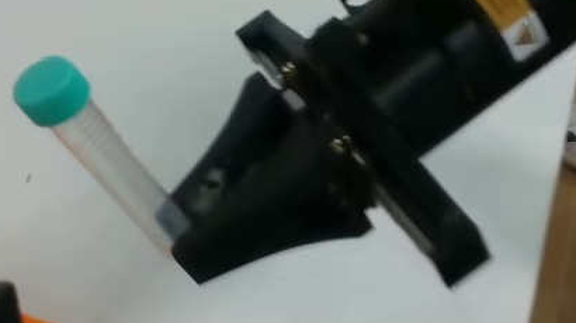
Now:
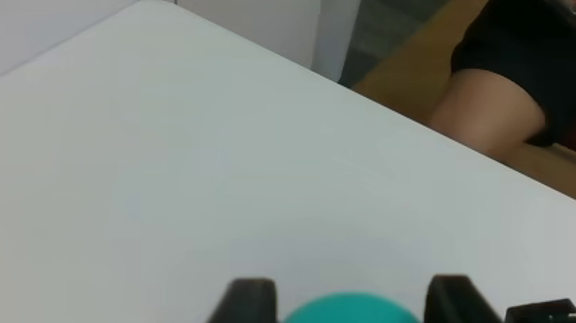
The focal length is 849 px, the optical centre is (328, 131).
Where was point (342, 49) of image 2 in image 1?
out of view
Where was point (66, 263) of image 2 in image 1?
out of view
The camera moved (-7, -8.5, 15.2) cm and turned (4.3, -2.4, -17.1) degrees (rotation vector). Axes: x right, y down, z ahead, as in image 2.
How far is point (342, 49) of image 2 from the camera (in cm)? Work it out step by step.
Same point in image 1: out of view, so can't triangulate
Depth: about 167.6 cm
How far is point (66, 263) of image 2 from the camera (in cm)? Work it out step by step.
Same point in image 1: out of view, so can't triangulate
Depth: about 52.3 cm
